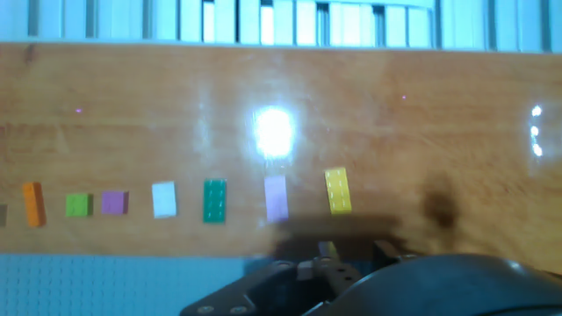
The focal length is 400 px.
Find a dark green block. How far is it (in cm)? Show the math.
Pixel: (215, 184)
Edges: (213, 222), (215, 179)
Size in the image = √((215 - 213)² + (222 - 179)²) = 43 px
True size ≈ 3.2 cm
Distance from the camera = focal length · true size / size in the image = 400 · 3.2 / 43 = 29.8 cm
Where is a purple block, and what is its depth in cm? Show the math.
Pixel: (114, 197)
Edges: (102, 203), (127, 203)
Size in the image = 127 - 102 = 25 px
True size ≈ 1.8 cm
Distance from the camera = focal length · true size / size in the image = 400 · 1.8 / 25 = 28.8 cm
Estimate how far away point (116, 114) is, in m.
0.310
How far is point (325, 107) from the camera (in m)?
0.313
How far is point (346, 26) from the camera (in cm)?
32.0
